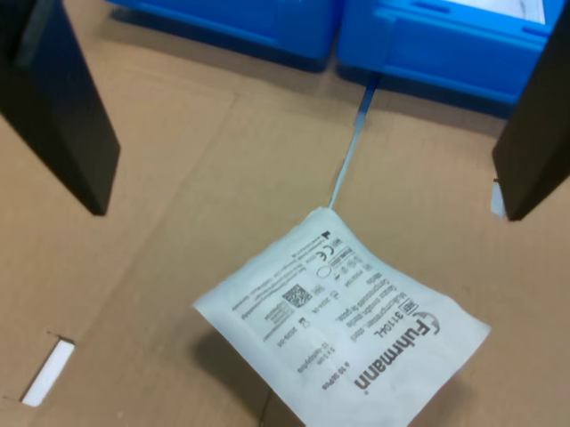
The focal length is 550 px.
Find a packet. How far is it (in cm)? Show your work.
Location: (343, 324)
Edge pixels: (263, 252), (427, 403)
Apparent span = √((427 − 263)² + (403 − 252)²) = 223 px
Physical span ≈ 8.0 cm
Depth = focal length × physical span ÷ apparent span = 550 × 8.0 ÷ 223 = 19.7 cm
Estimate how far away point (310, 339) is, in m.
0.190
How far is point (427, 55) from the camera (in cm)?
31.0
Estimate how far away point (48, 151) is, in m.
0.096
